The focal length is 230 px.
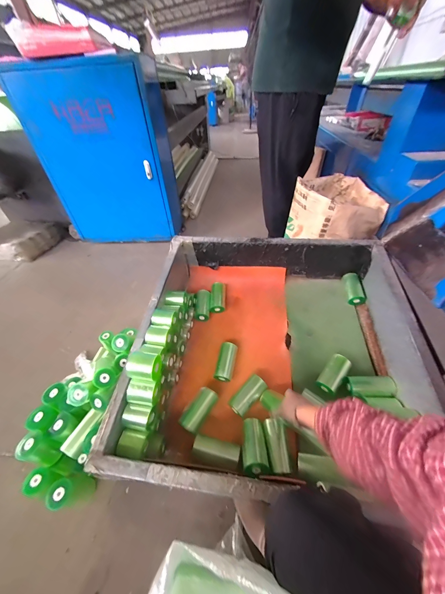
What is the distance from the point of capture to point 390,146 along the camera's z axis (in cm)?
111.5

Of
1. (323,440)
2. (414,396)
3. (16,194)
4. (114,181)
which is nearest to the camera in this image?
(323,440)

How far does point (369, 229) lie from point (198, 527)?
1.092m

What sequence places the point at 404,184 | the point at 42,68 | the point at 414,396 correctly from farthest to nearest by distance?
the point at 42,68 > the point at 404,184 > the point at 414,396

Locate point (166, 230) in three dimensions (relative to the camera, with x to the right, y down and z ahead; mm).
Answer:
(-366, -431, 1465)

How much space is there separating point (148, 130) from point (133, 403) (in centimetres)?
119.9

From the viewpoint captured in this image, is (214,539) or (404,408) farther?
(404,408)

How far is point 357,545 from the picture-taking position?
24.4 cm

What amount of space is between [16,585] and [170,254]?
36.42 inches

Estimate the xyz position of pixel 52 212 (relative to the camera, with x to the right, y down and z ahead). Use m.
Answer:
(-1.253, -0.623, 1.664)

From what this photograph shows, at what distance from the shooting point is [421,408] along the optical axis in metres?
0.557

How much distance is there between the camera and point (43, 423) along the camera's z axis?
1.967ft

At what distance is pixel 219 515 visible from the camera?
0.556 meters

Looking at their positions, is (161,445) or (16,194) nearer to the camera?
(161,445)

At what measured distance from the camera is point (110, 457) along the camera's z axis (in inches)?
19.45

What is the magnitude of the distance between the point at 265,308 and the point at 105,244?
1.172m

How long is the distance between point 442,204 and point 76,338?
144.0cm

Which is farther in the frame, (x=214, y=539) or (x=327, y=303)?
(x=327, y=303)

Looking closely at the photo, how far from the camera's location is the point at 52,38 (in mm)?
860

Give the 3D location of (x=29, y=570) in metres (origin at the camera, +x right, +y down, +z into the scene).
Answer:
(-0.450, 0.636, 0.526)

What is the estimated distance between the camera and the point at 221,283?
988 millimetres

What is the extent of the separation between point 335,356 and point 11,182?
214.4cm

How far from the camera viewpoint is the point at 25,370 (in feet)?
3.153
